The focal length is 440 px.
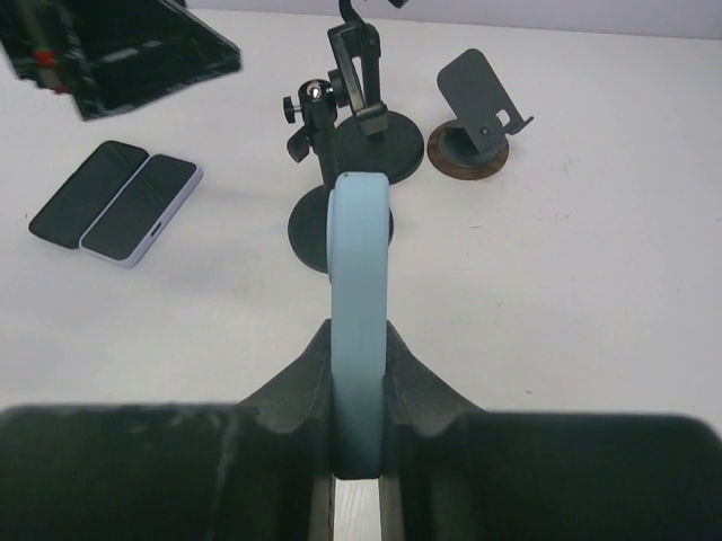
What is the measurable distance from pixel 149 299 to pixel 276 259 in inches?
5.36

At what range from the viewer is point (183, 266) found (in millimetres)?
466

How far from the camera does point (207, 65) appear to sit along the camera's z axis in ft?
0.732

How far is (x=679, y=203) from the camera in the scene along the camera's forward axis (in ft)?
1.500

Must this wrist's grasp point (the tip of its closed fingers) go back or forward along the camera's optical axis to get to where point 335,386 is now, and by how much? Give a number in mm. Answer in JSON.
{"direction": "back", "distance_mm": 52}

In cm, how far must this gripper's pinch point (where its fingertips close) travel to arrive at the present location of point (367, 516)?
25.6

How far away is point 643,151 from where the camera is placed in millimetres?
494

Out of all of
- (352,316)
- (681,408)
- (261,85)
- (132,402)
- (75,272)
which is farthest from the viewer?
(261,85)

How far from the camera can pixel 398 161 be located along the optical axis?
0.497 meters

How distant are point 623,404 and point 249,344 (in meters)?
0.333

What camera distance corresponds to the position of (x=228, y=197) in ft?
1.664

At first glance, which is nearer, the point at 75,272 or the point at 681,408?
the point at 681,408

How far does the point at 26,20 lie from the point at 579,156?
0.500 meters

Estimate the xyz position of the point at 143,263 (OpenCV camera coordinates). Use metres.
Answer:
(-0.236, -0.014, 0.472)

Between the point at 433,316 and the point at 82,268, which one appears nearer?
the point at 433,316

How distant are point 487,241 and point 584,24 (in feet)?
1.262

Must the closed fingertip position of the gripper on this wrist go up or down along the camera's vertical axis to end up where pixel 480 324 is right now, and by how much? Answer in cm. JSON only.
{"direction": "down", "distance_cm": 2.7}

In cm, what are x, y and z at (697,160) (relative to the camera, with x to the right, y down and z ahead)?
(37.1, -12.8, 48.2)

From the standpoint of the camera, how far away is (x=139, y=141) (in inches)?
22.27

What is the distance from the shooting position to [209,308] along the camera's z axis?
1.442ft

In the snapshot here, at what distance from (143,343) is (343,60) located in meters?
0.318

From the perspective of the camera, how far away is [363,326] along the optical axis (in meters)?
0.097

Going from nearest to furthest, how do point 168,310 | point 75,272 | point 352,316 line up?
1. point 352,316
2. point 168,310
3. point 75,272

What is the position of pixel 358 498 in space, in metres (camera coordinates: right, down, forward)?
(-0.003, 0.176, 0.347)

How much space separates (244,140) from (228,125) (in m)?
0.038

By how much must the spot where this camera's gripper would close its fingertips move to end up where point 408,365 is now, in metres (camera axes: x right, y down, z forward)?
(0.012, 0.003, -0.049)

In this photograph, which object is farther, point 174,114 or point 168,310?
point 174,114
